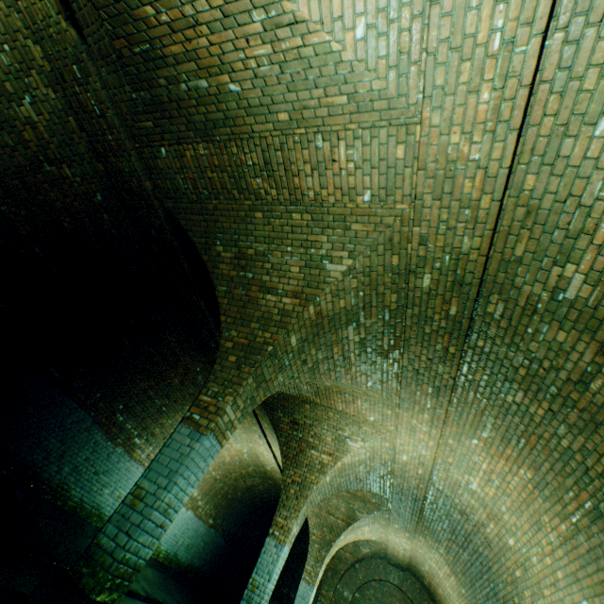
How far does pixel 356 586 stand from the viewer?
522 inches

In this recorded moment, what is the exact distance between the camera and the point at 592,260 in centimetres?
279

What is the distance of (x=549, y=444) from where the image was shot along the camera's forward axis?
4.02m

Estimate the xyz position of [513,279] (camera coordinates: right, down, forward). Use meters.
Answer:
(2.41, -0.25, 3.43)

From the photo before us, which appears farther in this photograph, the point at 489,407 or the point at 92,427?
the point at 92,427

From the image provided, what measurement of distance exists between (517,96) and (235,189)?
3.33 m

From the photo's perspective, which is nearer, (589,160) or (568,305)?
(589,160)

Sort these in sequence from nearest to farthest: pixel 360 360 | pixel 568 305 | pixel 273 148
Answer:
pixel 568 305 < pixel 273 148 < pixel 360 360

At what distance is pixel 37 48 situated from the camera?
4254mm

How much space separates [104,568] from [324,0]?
17.5ft

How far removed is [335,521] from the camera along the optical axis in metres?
10.7

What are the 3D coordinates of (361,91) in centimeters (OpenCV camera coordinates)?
(58, -204, 291)

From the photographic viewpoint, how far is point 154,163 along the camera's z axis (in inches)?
186

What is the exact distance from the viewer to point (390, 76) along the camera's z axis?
9.08 ft

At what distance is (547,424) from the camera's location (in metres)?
3.94

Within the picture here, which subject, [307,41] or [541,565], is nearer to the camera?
[307,41]

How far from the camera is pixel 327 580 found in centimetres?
1324

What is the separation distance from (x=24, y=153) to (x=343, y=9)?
556 cm

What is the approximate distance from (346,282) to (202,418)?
2.61 meters

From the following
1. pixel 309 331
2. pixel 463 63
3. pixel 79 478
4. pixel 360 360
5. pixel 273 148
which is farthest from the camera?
pixel 79 478

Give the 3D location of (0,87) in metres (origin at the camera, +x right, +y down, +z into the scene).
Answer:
(-4.50, -3.21, 4.51)

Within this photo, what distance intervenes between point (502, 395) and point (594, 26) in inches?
162

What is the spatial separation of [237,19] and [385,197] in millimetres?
2184
